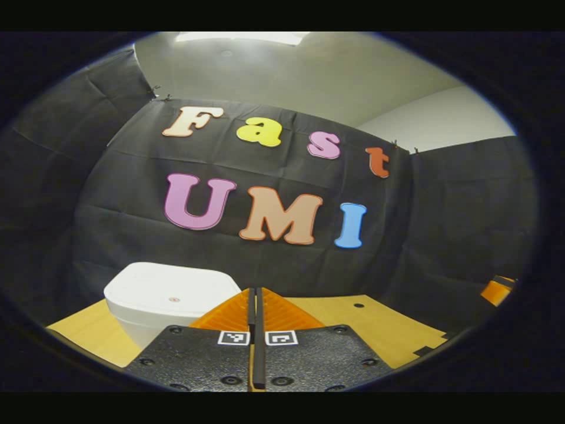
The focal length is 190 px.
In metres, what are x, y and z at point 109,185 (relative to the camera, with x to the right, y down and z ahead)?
(-0.814, -0.153, 0.589)

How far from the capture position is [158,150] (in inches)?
26.67

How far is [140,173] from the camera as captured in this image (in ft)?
2.136

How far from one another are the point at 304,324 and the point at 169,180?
0.822 metres

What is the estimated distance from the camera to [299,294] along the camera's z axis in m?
0.820

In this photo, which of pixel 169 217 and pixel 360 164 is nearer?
pixel 169 217

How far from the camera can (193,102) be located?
73.9 cm

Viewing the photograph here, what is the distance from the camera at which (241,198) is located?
758mm

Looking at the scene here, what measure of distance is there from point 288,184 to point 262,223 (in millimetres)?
222

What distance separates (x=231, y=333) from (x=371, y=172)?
1011 millimetres

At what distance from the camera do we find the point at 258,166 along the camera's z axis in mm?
781

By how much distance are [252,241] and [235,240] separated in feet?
0.240

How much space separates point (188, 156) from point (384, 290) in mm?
1302

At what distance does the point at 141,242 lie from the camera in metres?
0.636

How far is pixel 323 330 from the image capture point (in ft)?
0.240

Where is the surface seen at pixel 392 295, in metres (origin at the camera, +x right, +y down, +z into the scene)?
(0.634, 0.517, 0.802)

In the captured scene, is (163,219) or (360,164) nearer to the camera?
(163,219)

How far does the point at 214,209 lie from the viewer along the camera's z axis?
2.414 ft

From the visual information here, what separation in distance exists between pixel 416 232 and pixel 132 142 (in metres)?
1.550

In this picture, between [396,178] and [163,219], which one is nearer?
[163,219]

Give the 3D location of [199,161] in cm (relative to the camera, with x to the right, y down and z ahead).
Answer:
(-35.5, -25.3, 72.4)
